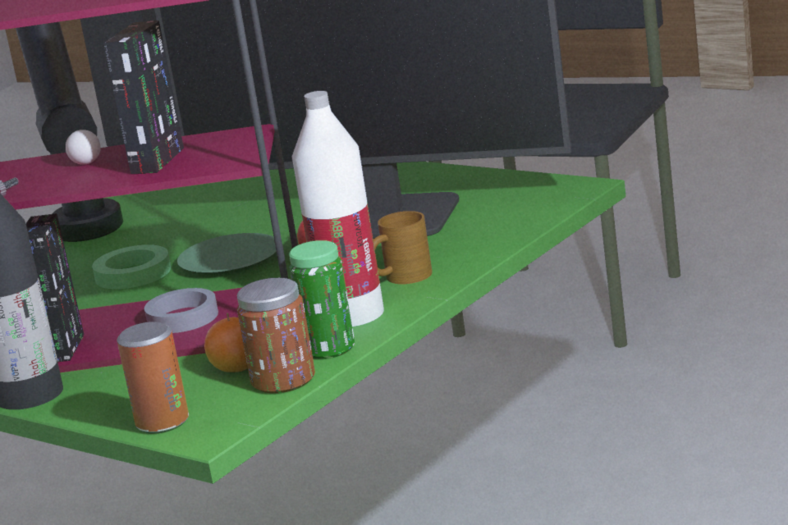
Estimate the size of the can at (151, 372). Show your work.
Physical size ≈ 13.3 cm
Edge pixels: (141, 323), (164, 431)
Size in the image = √((164 − 141)² + (431 − 323)²) = 110 px
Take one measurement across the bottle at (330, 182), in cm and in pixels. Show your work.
Physical size ≈ 31.8 cm
Edge pixels: (315, 92), (354, 326)
Size in the image = √((354 − 315)² + (326 − 92)²) = 237 px
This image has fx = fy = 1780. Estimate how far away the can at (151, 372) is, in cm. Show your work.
Distance = focal length × physical size / size in the image = 1780 × 13.3 / 110 = 215.2 cm
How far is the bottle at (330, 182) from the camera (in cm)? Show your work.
Distance = focal length × physical size / size in the image = 1780 × 31.8 / 237 = 238.8 cm
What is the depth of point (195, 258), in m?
2.682
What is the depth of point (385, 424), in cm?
361.8
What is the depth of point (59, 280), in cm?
237.0
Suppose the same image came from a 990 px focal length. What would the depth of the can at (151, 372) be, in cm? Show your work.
Distance = focal length × physical size / size in the image = 990 × 13.3 / 110 = 119.7 cm
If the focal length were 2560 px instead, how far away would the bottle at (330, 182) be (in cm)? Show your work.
Distance = focal length × physical size / size in the image = 2560 × 31.8 / 237 = 343.5 cm
